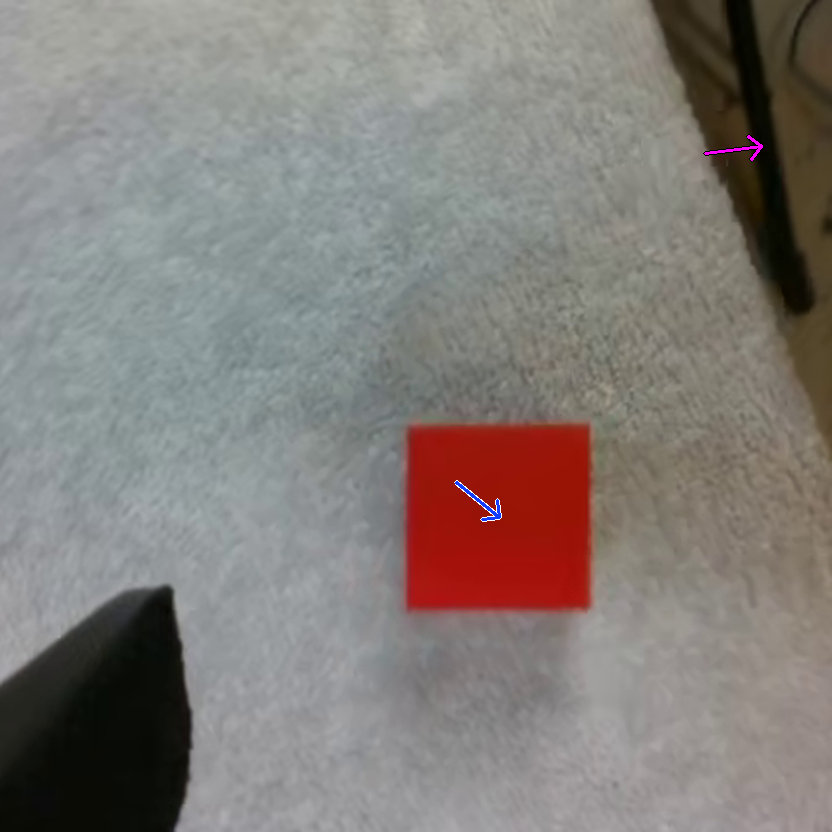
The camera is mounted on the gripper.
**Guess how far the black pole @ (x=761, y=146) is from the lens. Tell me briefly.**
In this image, the depth of the black pole @ (x=761, y=146) is roughly 36.5 in.

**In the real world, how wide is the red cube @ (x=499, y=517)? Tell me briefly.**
The red cube @ (x=499, y=517) is approximately 1.5 in in width.

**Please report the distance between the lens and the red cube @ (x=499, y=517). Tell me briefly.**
The camera sees the red cube @ (x=499, y=517) at a depth of 8.8 in.

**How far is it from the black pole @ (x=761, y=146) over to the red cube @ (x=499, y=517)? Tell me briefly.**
The distance separating the black pole @ (x=761, y=146) and the red cube @ (x=499, y=517) is roughly 31.3 in.

